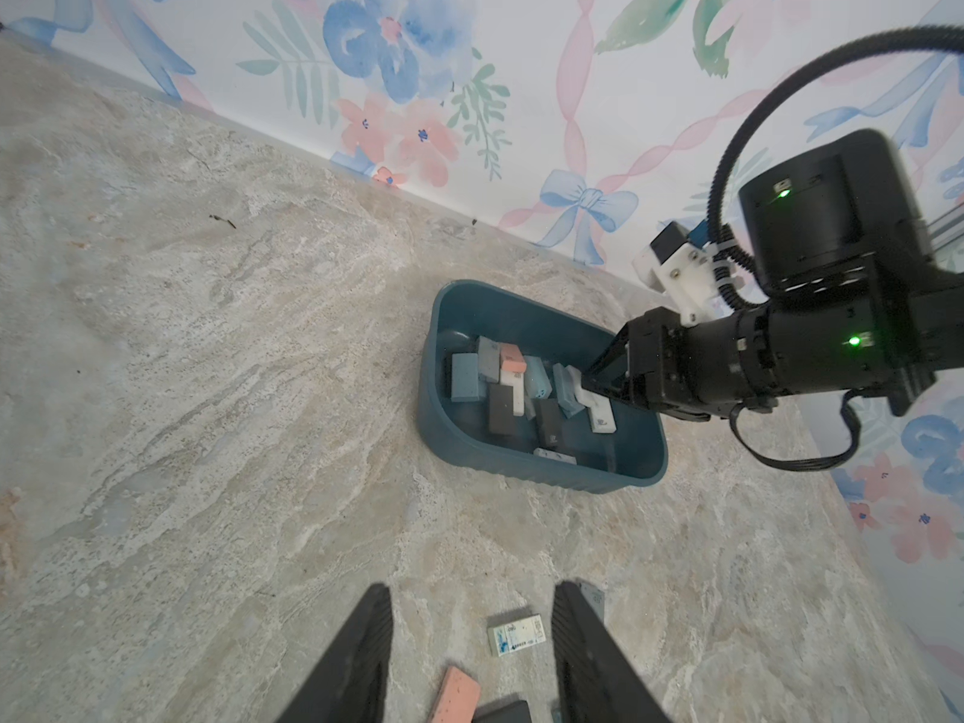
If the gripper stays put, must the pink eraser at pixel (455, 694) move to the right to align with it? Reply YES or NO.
YES
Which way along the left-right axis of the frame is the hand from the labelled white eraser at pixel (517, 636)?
left
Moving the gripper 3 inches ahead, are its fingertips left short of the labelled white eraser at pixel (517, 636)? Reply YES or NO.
YES
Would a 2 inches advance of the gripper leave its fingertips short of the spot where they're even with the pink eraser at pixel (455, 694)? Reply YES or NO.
YES
